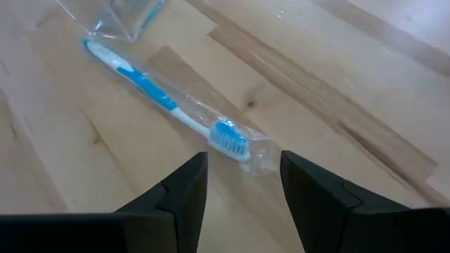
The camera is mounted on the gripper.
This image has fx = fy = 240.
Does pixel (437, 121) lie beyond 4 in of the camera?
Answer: yes
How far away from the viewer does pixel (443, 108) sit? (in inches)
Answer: roughly 5.9 in
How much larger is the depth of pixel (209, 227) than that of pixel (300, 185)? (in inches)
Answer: roughly 2.4 in
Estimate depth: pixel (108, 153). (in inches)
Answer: roughly 6.8 in
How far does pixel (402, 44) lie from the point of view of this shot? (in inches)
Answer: roughly 6.7 in
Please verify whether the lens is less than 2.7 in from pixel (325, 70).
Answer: no
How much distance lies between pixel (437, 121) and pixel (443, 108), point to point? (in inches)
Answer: roughly 0.4 in
